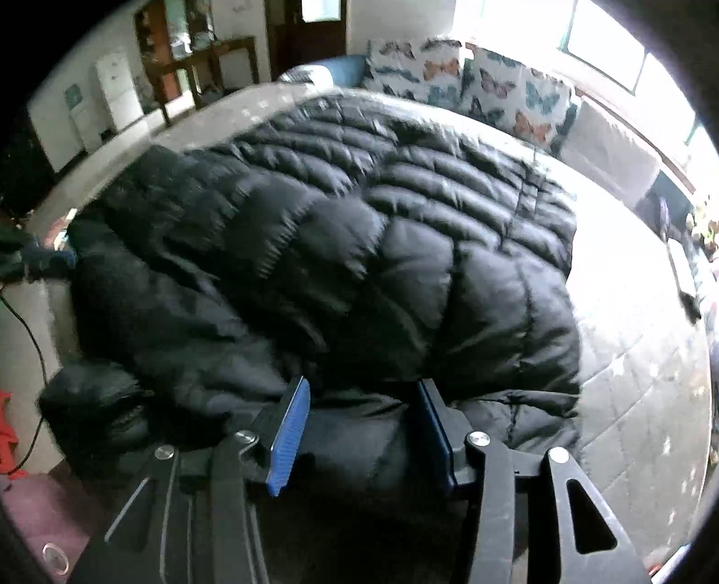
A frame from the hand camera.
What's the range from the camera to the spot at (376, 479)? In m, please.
Close to 0.090 m.

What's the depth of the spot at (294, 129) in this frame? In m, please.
It's about 0.308 m away.

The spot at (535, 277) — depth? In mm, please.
Around 147 mm.

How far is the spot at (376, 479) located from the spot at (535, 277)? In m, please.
Looks like 0.141 m.

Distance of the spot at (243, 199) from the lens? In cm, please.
Looks like 17.9 cm.

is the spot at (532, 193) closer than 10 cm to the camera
No.

